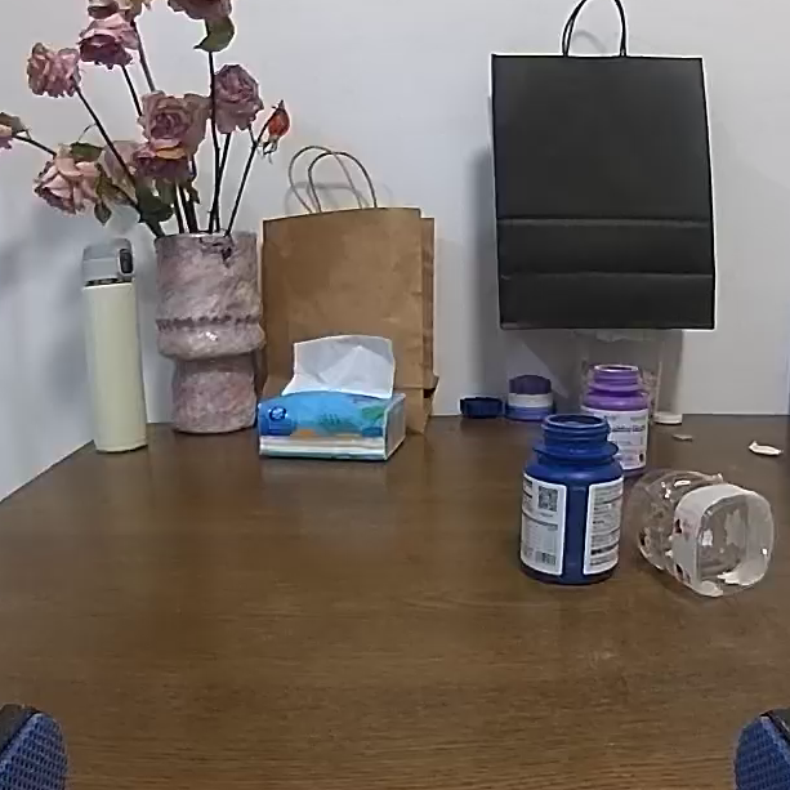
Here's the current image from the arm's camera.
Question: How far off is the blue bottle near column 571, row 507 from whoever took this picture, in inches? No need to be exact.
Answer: 19 inches.

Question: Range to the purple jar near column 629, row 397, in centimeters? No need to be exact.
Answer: 70 centimeters.

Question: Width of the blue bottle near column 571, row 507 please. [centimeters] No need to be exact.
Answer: 6 centimeters.

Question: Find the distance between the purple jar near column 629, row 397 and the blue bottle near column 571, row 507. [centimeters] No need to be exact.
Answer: 27 centimeters.

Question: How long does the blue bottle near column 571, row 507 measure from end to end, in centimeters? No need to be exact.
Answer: 10 centimeters.

